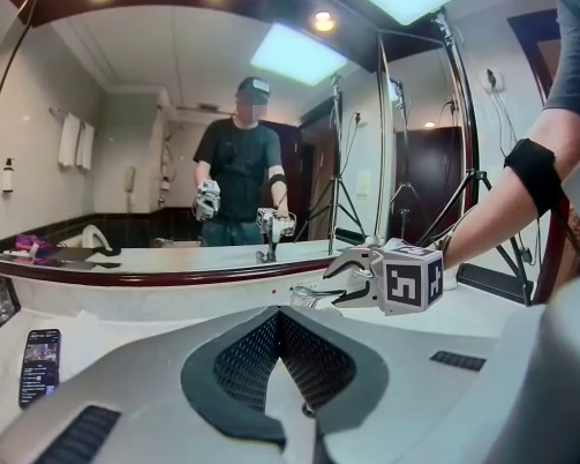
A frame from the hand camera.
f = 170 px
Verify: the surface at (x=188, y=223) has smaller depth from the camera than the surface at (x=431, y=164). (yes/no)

no

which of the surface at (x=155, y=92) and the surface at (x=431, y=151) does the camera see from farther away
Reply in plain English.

The surface at (x=155, y=92) is the farther one.

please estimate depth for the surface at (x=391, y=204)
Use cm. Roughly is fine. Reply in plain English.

96 cm.

